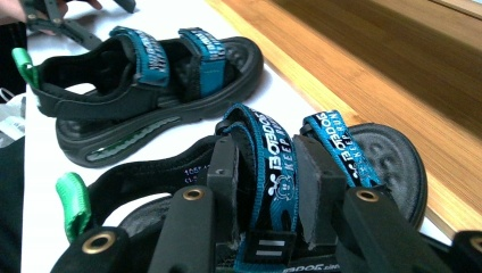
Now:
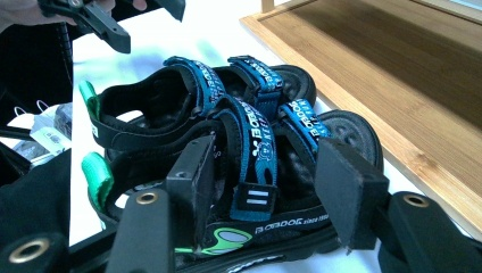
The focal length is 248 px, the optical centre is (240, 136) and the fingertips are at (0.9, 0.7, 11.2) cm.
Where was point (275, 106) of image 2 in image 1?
[223, 75]
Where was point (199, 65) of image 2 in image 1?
[139, 33]
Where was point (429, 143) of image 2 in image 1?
[364, 106]
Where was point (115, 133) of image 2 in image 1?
[56, 101]
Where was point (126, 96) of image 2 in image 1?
[73, 68]
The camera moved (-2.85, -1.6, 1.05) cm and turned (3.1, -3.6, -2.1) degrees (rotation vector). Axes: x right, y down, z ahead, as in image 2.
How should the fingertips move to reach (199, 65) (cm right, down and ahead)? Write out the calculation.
Match in image 1: (139, 33)
Lens distortion: small
With the camera's turn undone = (139, 33) rotated by (-3.1, 3.6, 2.1) degrees = (162, 47)
Parallax in x = 162 - 199 = -37 px
Pixels from centre = 162 - 240 = -78 px
Depth = (focal length * move right - pixels from centre * move ahead) / parallax = (248 * (-2.85) - (-78) * 1.05) / (-37) = (-706.8 - (-81.9)) / (-37) = -624.9 / (-37) = 16.9 cm
Right of the camera = (x - centre x) * depth / focal length = (199 - 240) * 16.9 / 248 = -2.8 cm
Down from the camera = (y - centre y) * depth / focal length = (65 - 136) * 16.9 / 248 = -4.8 cm
Offset = (right, down, depth) - fingertips = (-2.8, -4.8, 16.9) - (0.9, 0.7, 11.2) = (-3.7, -5.5, 5.7) cm
Is that point where the fingertips would close? no
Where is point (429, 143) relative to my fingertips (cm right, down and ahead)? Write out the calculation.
Match in image 1: (364, 106)
Lens distortion: small
With the camera's turn undone = (364, 106) rotated by (-3.1, 3.6, 2.1) degrees = (384, 124)
Parallax in x = 384 - 429 = -45 px
Pixels from centre = 384 - 240 = 144 px
Depth = (focal length * move right - pixels from centre * move ahead) / parallax = (248 * (-2.85) - 144 * 1.05) / (-45) = (-706.8 - 151.2) / (-45) = -858 / (-45) = 19.1 cm
Right of the camera ~ 14.7 cm
Down from the camera ~ 0.6 cm
Offset = (right, down, depth) - fingertips = (14.7, 0.6, 19.1) - (0.9, 0.7, 11.2) = (13.8, -0.1, 7.9) cm
Is that point where the fingertips would close? no
